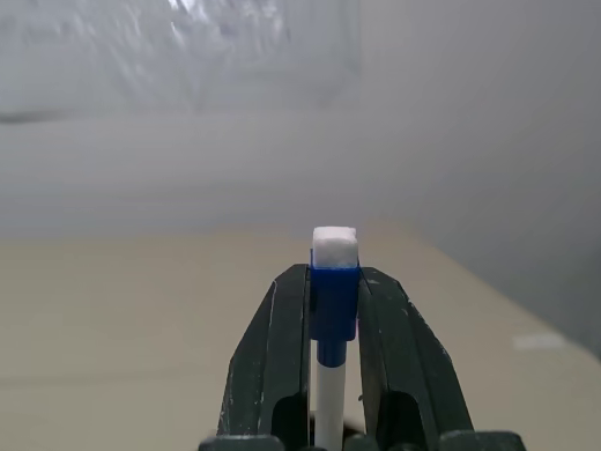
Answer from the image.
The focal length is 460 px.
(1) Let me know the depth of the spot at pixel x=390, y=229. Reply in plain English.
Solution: About 1.08 metres.
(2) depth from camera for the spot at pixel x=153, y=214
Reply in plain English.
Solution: Approximately 1.29 metres.
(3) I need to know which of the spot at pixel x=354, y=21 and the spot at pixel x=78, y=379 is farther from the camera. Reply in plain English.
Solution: The spot at pixel x=354, y=21, I'd say.
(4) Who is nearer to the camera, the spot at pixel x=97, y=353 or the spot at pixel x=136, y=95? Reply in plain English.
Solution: The spot at pixel x=97, y=353 is closer to the camera.
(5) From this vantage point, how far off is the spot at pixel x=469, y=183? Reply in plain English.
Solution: Around 1.43 metres.
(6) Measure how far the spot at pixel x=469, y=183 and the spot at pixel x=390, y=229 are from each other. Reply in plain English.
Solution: 0.49 metres
